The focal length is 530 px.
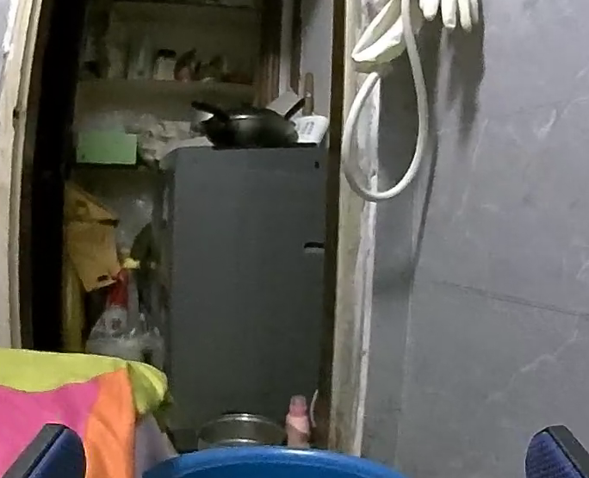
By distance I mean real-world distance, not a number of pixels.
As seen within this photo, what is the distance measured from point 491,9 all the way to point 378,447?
2.980ft

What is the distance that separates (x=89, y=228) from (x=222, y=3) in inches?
45.71

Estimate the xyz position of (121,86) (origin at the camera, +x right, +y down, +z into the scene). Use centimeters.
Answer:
(-72.7, -65.1, 209.9)

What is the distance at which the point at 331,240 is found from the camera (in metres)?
1.142

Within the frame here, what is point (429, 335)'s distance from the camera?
0.990 m

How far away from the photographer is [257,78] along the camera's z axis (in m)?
2.255

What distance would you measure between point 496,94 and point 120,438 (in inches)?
29.55

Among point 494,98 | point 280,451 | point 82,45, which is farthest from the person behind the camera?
point 82,45

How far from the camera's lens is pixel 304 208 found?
141.9cm

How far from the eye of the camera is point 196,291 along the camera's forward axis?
132.8 centimetres

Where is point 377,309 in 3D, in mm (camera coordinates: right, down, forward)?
(170, 143, 1068)

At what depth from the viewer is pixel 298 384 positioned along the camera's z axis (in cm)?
140.8

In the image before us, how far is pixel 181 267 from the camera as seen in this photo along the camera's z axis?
1.315 meters

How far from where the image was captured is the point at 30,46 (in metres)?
0.901

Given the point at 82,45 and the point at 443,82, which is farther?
the point at 82,45

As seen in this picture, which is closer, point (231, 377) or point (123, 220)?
point (231, 377)

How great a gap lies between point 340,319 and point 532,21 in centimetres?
68.8

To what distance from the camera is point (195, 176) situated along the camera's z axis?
1.316m

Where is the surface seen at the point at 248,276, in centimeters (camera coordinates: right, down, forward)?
(-11.9, 9.8, 136.9)

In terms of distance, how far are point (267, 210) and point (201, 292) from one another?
0.271 metres

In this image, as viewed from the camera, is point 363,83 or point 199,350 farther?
point 199,350

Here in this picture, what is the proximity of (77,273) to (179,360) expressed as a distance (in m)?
0.683

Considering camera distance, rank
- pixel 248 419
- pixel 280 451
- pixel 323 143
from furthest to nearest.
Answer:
pixel 323 143
pixel 248 419
pixel 280 451
